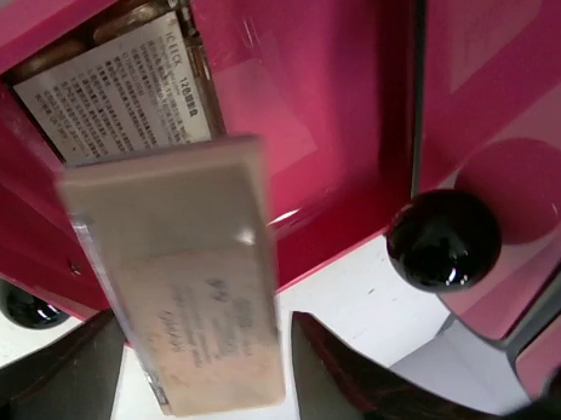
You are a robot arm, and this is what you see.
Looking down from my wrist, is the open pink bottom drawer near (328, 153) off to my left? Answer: No
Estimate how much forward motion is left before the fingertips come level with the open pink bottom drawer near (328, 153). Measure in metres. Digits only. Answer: 0.097
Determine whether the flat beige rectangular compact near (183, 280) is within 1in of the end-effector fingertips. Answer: No
